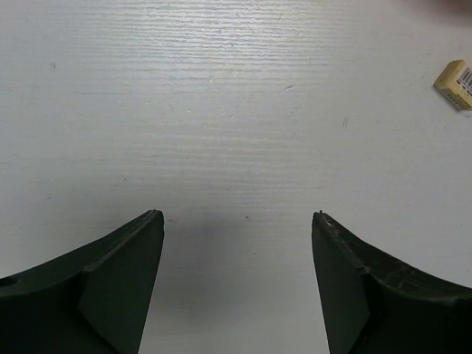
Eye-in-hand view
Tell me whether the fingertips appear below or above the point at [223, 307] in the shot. above
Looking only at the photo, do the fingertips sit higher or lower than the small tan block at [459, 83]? lower
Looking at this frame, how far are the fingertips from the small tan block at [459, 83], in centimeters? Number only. 20.8
